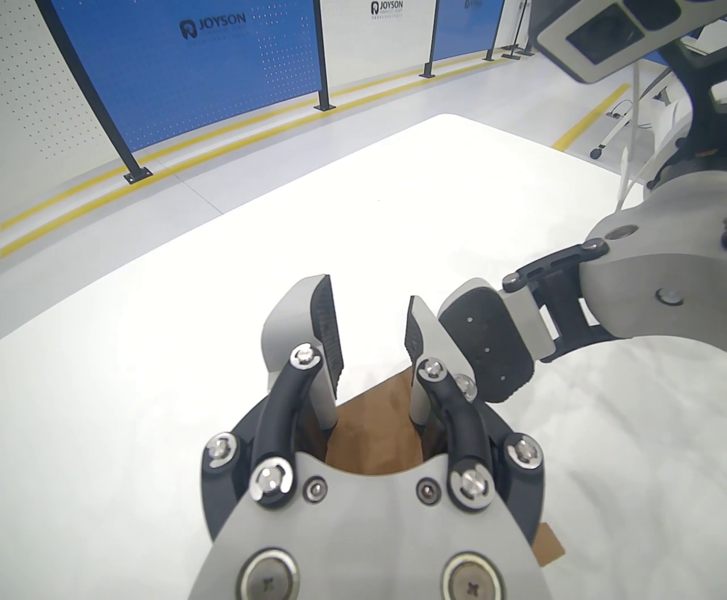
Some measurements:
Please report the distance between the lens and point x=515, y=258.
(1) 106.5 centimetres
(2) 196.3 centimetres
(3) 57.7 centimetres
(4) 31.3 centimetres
4
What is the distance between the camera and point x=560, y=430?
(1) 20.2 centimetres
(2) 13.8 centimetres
1
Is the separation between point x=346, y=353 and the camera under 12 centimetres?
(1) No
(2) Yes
1
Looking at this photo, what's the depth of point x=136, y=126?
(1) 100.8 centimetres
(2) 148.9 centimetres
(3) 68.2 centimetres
2
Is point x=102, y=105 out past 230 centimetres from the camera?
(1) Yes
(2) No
2
